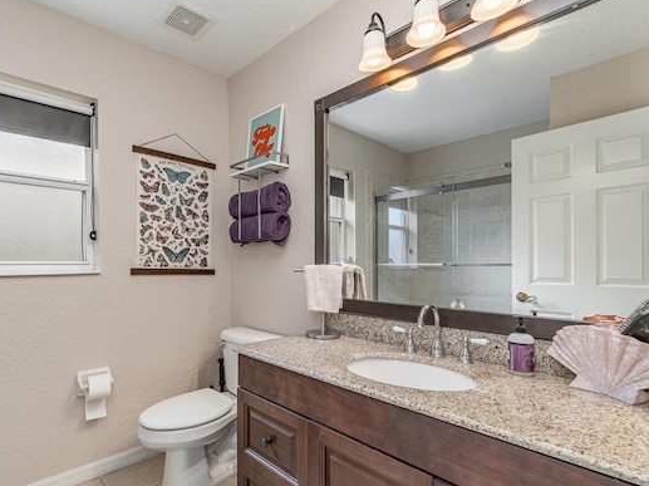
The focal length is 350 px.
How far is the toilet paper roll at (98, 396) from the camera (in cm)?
190.3
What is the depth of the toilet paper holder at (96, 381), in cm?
189.5
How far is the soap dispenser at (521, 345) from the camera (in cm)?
107.5
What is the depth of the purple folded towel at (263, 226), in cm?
199.5
